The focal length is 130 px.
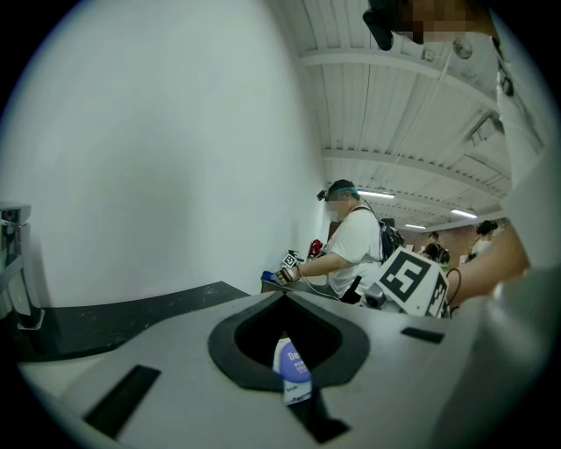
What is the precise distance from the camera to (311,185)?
191.0cm

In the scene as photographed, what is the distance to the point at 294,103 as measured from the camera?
916 millimetres

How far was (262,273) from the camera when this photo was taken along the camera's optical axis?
0.81 meters

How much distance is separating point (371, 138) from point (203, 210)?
2.82 metres

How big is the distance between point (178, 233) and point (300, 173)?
48.78 inches

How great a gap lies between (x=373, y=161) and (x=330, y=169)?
1.27m

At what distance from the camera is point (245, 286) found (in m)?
0.65

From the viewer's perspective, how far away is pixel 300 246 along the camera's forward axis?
176.2 centimetres

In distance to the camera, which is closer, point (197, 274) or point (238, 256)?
point (197, 274)

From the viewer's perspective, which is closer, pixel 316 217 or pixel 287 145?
pixel 287 145

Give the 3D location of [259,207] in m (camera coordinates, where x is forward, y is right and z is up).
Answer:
(0.675, -0.119, 0.091)

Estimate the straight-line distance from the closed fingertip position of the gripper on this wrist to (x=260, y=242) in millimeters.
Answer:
645

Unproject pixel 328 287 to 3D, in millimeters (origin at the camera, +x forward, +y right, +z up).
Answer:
(879, 336, -452)

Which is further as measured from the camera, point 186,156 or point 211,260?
point 211,260

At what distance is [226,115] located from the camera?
368mm

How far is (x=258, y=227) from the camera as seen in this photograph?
2.284ft

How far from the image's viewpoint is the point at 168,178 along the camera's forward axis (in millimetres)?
257

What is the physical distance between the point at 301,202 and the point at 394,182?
333.0 centimetres

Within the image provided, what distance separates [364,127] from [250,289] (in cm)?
270.2

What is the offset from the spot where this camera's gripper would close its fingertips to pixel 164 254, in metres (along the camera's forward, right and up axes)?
(0.159, -0.309, -0.023)

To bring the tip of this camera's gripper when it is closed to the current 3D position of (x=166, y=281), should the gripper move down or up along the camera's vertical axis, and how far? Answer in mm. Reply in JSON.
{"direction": "down", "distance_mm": 96}

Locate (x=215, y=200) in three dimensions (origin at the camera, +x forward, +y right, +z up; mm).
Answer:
(411, -223, 82)

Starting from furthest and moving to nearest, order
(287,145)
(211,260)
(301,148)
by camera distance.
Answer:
(301,148)
(287,145)
(211,260)

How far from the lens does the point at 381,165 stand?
2.44 metres

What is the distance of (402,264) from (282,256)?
1.05m

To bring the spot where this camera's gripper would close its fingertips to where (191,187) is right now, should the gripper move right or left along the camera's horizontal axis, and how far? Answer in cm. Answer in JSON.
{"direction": "left", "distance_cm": 26.1}

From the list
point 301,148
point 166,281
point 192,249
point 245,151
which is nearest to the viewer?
point 166,281
